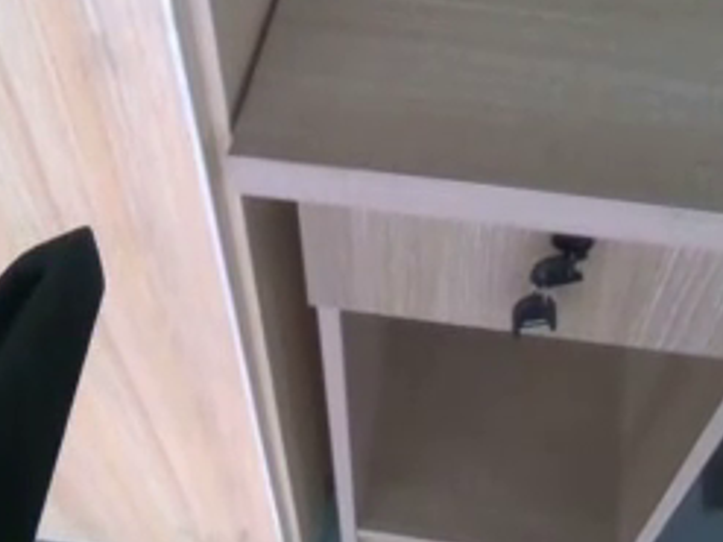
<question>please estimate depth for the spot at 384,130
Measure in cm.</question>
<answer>48.1 cm</answer>
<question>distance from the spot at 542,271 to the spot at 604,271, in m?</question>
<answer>0.041 m</answer>
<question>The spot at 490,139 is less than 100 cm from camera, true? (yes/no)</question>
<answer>Yes</answer>
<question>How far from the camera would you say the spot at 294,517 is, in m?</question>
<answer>0.871 m</answer>
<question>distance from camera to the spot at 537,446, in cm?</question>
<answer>99.9 cm</answer>
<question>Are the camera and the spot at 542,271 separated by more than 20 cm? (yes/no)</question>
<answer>Yes</answer>
